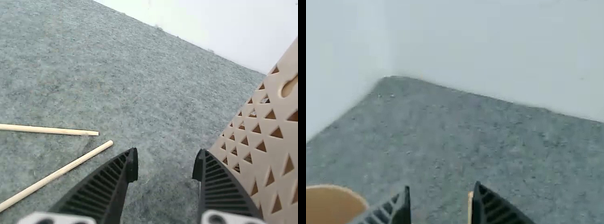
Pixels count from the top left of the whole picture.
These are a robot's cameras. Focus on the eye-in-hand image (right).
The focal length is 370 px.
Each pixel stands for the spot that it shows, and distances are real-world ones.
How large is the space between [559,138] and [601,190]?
0.10m

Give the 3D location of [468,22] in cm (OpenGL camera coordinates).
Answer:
(2.1, 14.4, -59.9)

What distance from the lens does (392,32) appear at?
675 millimetres

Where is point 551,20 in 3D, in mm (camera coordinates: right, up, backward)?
(140, 132, -544)

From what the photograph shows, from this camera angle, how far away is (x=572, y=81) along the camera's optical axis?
22.94 inches

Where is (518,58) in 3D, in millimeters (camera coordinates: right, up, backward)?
(103, 86, -598)

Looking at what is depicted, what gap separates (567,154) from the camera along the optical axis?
1.735 ft

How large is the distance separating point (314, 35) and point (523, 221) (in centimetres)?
51.5

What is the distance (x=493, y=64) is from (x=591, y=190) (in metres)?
0.26

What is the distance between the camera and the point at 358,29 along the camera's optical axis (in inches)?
24.34

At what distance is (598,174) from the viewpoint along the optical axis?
50.0cm

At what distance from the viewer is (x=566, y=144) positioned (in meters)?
0.54

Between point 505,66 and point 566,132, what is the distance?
0.484 ft

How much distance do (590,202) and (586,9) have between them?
10.20 inches

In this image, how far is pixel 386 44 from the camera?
69.6cm

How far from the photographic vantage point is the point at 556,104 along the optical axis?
2.023 ft

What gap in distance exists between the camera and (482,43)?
610mm

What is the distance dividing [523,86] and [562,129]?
10.2 centimetres
